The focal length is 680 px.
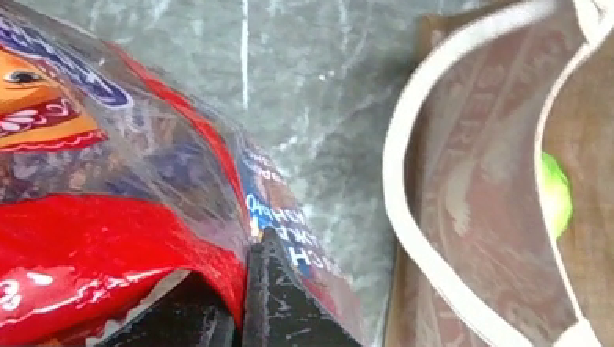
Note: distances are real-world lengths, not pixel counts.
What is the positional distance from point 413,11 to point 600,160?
19.3 centimetres

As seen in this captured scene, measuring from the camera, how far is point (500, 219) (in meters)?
0.350

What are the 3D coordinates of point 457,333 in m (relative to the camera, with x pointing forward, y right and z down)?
(0.427, 0.093, 0.099)

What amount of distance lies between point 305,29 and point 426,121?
11.7 cm

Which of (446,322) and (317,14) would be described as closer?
(446,322)

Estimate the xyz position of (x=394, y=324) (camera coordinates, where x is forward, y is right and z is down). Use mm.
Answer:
(533, 68, 117)

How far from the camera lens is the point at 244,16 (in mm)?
469

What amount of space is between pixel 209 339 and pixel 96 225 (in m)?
0.030

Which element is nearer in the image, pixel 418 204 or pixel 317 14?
pixel 418 204

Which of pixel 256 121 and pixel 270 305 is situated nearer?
pixel 270 305

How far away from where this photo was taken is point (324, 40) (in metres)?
0.514

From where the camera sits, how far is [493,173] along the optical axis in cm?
35.7

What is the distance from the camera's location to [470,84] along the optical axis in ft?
1.329

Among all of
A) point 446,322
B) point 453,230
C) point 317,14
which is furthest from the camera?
point 317,14

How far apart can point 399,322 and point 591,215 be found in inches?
6.55

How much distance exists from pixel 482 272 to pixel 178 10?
0.248 m

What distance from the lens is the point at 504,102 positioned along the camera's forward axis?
1.196 feet

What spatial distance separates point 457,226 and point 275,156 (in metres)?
0.149

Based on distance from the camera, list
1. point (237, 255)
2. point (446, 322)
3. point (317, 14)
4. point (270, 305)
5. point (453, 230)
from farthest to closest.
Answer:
point (317, 14)
point (446, 322)
point (453, 230)
point (237, 255)
point (270, 305)

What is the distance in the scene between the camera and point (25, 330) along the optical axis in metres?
0.092

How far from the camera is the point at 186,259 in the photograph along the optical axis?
10.4 cm

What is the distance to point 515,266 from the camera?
33.9cm

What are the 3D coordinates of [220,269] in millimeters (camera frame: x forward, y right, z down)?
(107, -14, 15)
